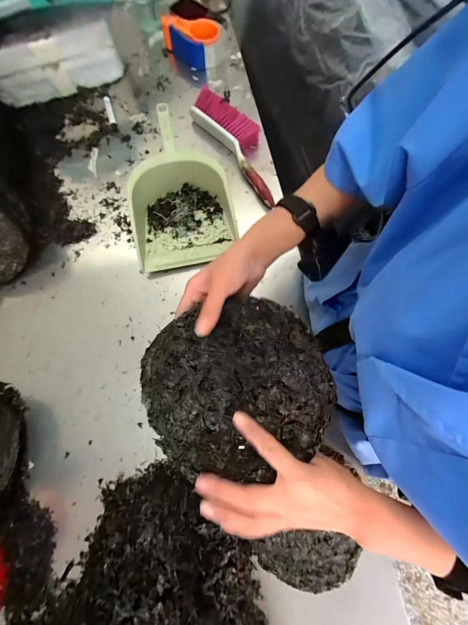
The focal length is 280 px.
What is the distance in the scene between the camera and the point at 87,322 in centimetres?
61.0

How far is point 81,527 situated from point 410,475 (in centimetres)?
57.9

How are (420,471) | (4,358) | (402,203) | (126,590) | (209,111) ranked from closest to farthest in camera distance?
(420,471), (402,203), (126,590), (4,358), (209,111)

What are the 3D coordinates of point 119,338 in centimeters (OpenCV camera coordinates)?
(-24.1, 5.5, 60.1)

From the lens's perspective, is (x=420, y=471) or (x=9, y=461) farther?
(x=9, y=461)

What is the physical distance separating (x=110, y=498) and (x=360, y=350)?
0.532 meters

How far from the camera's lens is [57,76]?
2.348 ft

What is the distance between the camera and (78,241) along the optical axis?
0.644 m

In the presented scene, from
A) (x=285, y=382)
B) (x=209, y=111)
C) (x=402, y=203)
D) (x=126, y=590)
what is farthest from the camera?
(x=209, y=111)

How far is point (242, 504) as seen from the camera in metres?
0.257

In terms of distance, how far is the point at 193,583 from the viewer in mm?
474

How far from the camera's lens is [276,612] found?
487 mm

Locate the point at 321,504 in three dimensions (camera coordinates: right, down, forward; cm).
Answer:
(8.0, 17.5, 25.9)

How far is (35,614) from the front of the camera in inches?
19.31

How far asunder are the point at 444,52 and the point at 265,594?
0.749m

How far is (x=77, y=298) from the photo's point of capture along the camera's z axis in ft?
2.033

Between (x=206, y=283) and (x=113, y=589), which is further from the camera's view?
(x=113, y=589)

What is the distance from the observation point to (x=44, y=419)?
0.568m

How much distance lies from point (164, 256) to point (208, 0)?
82.9cm

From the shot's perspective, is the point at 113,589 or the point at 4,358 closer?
the point at 113,589

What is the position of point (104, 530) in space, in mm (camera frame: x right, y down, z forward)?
(-228, 384, 501)

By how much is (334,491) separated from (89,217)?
0.703 m

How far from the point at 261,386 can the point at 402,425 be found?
0.418 feet
